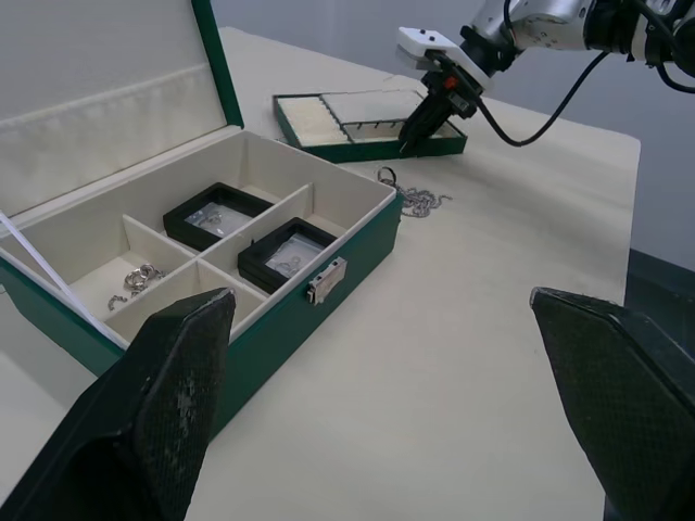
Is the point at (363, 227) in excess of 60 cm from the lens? No.
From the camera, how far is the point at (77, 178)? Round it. About 29 cm.
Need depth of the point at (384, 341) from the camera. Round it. About 29 cm.
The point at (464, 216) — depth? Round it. About 42 cm.
